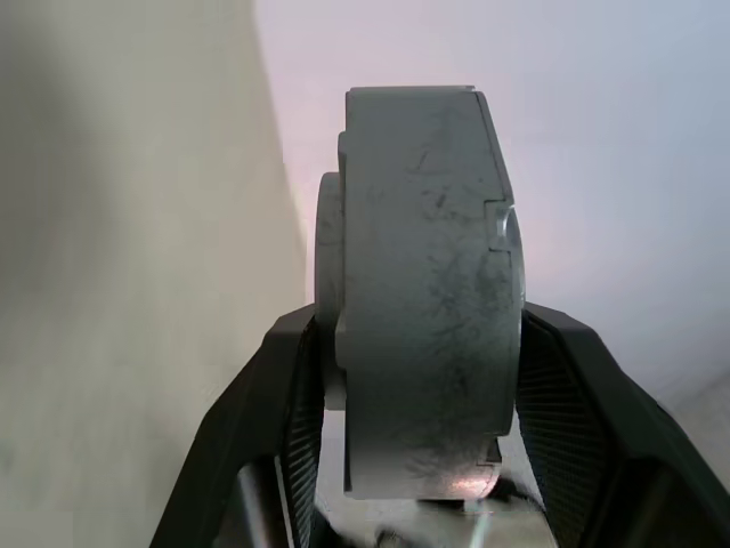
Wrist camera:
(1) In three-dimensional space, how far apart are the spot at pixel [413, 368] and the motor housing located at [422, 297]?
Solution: The distance is about 1.2 cm.
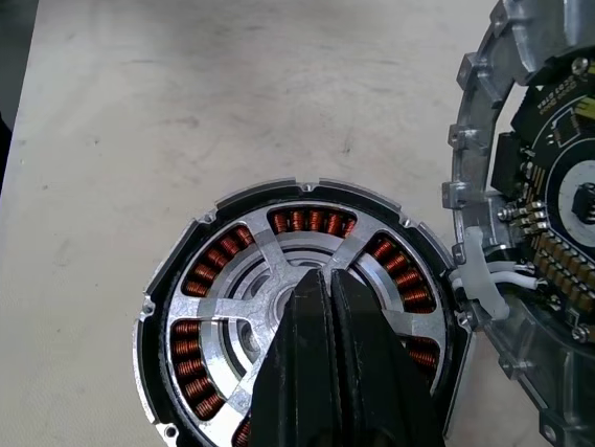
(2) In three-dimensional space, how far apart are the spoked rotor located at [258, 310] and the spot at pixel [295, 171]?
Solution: The distance is about 7.4 cm.
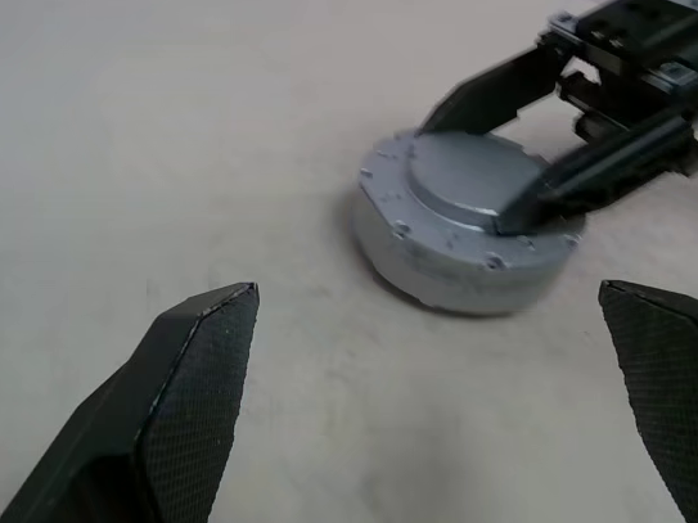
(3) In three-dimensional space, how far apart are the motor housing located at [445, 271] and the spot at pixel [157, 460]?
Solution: The distance is about 13.4 cm.
